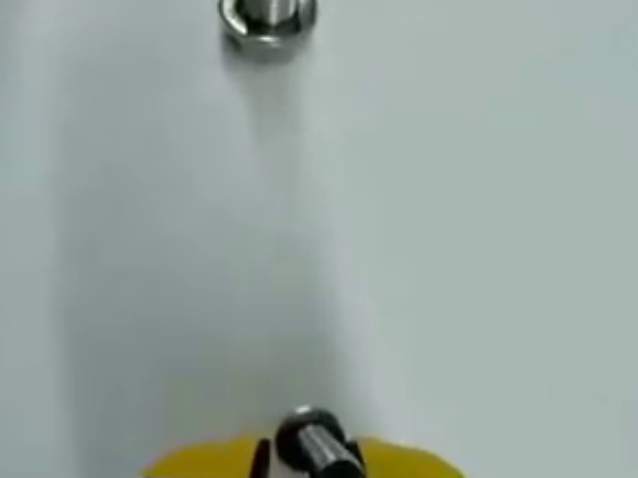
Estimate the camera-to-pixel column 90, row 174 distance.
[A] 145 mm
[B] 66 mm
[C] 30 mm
A

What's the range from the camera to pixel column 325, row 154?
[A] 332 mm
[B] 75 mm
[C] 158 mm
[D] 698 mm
C

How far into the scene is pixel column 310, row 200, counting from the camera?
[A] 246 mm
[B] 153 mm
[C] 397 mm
B

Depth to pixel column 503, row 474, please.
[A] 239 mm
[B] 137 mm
B

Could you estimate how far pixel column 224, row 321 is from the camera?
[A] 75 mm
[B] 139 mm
B

